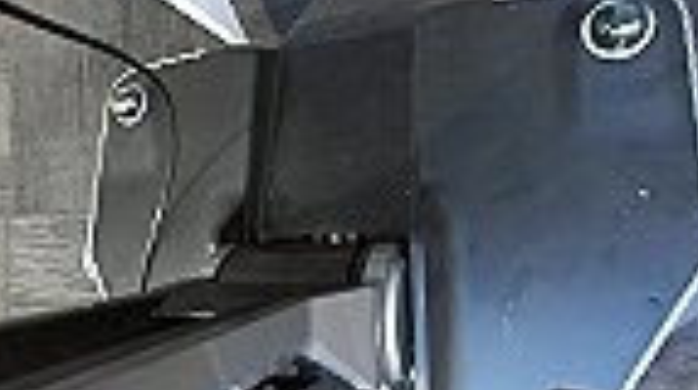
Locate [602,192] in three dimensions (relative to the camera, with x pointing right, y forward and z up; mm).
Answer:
(221, 372, 2)

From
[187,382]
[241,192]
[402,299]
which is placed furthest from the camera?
[241,192]

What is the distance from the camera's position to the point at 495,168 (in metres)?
0.404

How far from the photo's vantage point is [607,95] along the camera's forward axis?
1.264 ft

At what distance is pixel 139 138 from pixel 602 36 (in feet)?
1.750

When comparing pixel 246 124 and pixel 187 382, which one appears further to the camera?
pixel 246 124

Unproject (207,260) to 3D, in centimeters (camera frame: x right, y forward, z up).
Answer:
(-16.3, 48.7, -7.6)

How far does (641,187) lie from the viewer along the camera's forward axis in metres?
0.364

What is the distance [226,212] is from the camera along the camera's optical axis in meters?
0.490

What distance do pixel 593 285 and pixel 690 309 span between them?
73 mm

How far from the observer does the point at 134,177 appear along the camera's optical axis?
54.6 centimetres

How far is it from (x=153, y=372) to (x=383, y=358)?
205 millimetres

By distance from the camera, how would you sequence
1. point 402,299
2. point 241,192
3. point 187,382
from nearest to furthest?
point 187,382, point 402,299, point 241,192

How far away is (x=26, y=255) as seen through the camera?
39.05 inches

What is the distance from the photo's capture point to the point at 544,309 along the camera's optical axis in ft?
1.213

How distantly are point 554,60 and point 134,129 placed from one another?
0.502 metres

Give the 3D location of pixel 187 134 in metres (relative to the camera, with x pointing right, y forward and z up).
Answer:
(-0.201, 0.531, 0.076)

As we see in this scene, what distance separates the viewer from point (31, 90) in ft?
3.297

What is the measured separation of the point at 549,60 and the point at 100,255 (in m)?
0.569

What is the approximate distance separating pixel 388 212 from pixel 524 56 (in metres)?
0.204

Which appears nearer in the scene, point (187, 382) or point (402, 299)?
point (187, 382)

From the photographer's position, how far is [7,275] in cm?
101.0

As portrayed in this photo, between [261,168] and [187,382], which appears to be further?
[261,168]
